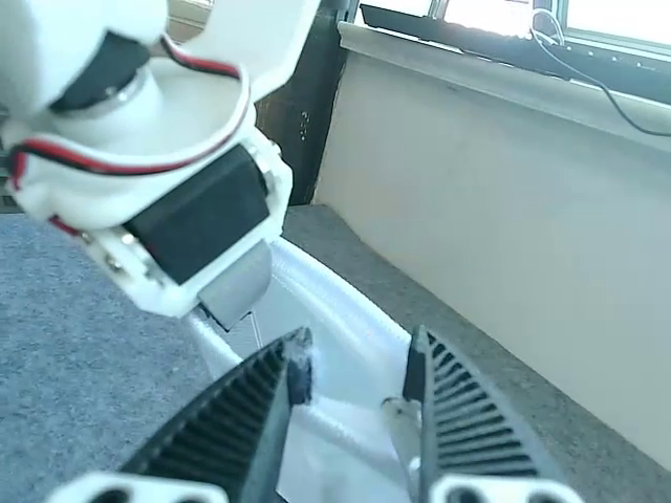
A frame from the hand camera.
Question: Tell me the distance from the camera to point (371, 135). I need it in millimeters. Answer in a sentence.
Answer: It's roughly 661 millimetres from the lens.

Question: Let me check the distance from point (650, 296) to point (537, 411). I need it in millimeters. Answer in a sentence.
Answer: They're about 143 millimetres apart.

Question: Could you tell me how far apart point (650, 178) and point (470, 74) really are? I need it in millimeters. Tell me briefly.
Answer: Approximately 206 millimetres.

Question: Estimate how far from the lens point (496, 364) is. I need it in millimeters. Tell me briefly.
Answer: Close to 490 millimetres.

